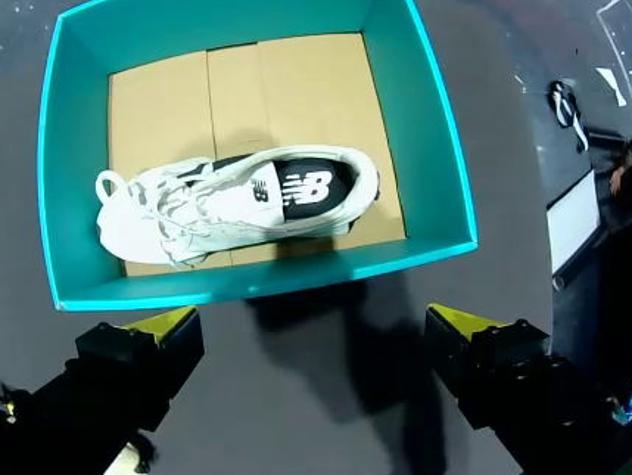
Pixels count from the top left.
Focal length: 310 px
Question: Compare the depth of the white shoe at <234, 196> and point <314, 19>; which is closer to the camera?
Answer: white shoe at <234, 196>

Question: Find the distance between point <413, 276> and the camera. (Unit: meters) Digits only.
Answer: 0.382

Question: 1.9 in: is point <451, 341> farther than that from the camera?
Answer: Yes.

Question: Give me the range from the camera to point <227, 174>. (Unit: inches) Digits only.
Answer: 9.9

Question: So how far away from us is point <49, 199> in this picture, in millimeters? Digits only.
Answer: 198

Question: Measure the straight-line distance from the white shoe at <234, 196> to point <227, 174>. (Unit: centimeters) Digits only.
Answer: 2.0

